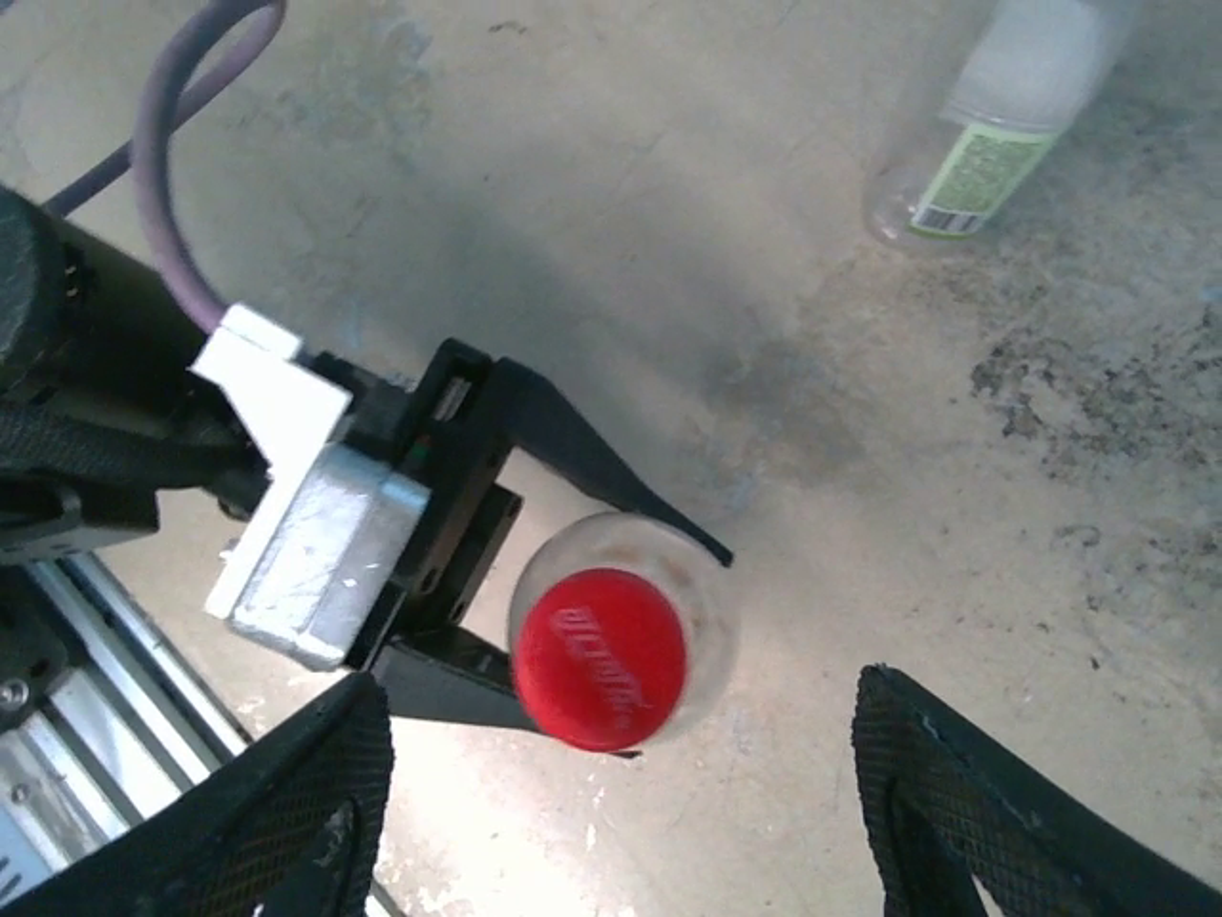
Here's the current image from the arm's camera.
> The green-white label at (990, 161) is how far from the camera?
The z-distance from the camera to the green-white label at (990, 161) is 29 centimeters.
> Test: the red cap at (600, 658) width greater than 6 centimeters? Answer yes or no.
No
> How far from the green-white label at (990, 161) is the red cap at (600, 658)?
The real-world distance between the red cap at (600, 658) and the green-white label at (990, 161) is approximately 27 centimeters.
